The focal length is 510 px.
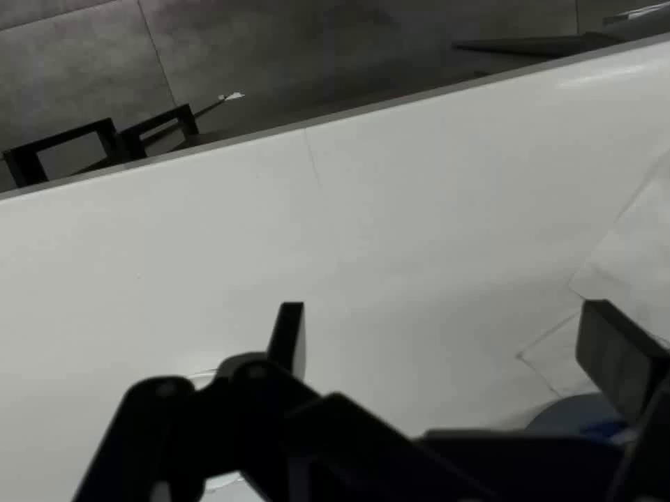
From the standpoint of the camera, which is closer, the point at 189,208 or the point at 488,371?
the point at 189,208

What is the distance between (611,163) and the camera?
1.227ft

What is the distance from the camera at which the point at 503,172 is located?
1.238ft

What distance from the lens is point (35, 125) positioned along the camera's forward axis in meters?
1.209

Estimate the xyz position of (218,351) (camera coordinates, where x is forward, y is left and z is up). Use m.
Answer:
(0.440, 0.100, -0.086)

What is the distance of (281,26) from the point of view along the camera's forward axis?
1.129 metres

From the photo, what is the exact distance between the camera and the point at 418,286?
16.33 inches

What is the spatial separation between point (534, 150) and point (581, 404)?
8.77 inches

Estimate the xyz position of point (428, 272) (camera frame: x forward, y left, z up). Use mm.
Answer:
(409, -75, -17)

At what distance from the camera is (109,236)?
400 millimetres

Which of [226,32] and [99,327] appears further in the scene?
[226,32]

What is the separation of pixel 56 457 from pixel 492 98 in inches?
19.66

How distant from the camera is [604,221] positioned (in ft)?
1.284

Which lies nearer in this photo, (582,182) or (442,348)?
(582,182)

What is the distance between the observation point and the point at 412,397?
1.507 ft

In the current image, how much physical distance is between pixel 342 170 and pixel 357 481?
31.4 centimetres

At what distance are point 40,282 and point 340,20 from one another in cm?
91.7

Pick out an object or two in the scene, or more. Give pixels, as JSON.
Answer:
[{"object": "saucer", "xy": [224, 481]}]
